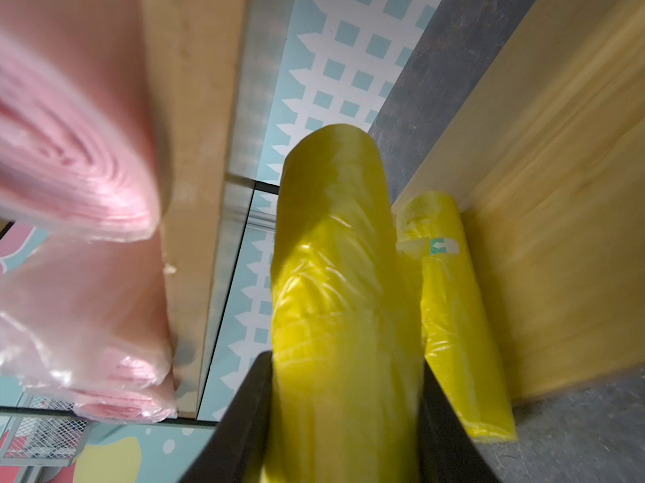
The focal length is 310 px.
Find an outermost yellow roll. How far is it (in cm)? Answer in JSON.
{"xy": [347, 359], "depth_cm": 7.4}
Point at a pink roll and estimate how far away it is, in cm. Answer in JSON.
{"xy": [25, 135], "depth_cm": 5.2}
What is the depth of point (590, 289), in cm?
14.1
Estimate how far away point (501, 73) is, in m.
0.233
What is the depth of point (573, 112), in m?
0.168
